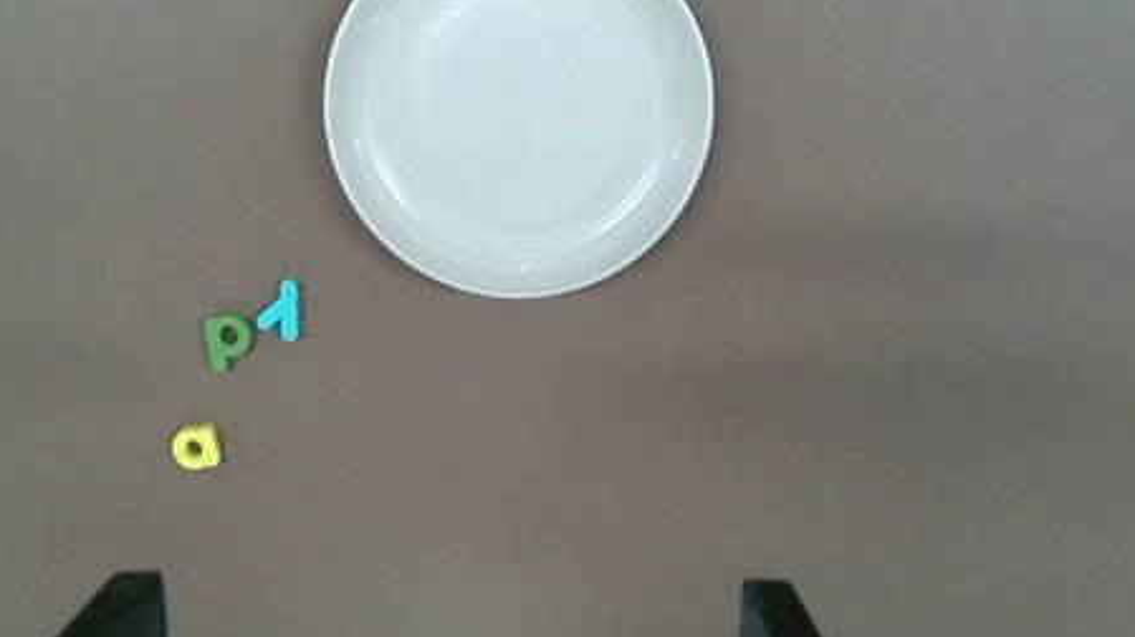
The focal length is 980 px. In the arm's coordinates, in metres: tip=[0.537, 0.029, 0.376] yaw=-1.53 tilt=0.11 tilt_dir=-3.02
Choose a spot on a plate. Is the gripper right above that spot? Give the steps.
Plate: at (516, 82)
Going straight down, the gripper lands at: (493, 199)
Offset right in the picture: about 0.014 m
Offset up in the picture: about 0.063 m
Picture right, in the arm's axes = (cos(yaw), sin(yaw)) = (cos(-1.53), sin(-1.53)) = (0.041, -0.999)
Picture up, in the arm's axes = (-sin(yaw), cos(yaw)) = (0.999, 0.041)
Move = offset right * picture right + offset up * picture up = 0.014 * (0.041, -0.999) + 0.063 * (0.999, 0.041) = (0.064, -0.011) m
New position = tip + move = (0.537, 0.029) + (0.064, -0.011) = (0.601, 0.018) m
Length of the move = sqrt(0.064^2 + (-0.011)^2) = 0.065 m
Lined up (within 0.02 m)? 0.065 >= 0.02, so no
